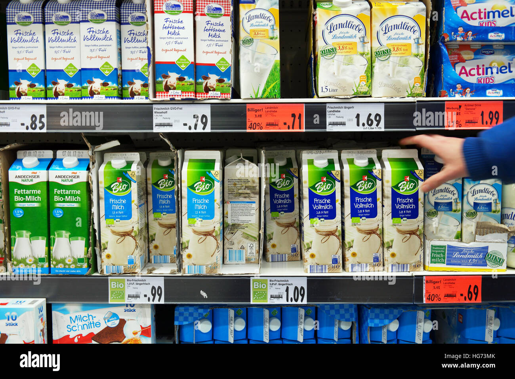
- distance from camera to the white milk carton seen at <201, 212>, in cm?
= 99.9
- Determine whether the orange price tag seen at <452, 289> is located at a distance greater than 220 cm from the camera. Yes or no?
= no
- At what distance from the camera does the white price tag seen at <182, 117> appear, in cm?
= 96.2
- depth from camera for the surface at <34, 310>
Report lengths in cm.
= 96.6
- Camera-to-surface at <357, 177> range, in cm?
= 101.0
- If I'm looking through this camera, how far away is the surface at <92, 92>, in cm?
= 100.5
